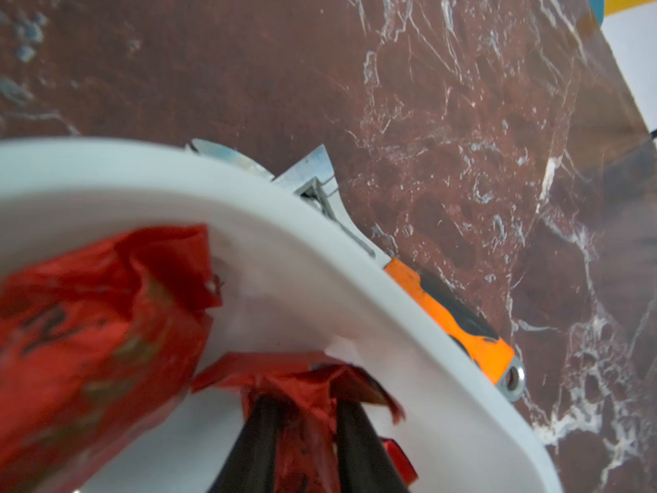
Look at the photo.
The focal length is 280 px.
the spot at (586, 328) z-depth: 228 mm.
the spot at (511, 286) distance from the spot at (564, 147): 119 mm.
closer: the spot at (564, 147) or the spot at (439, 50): The spot at (439, 50).
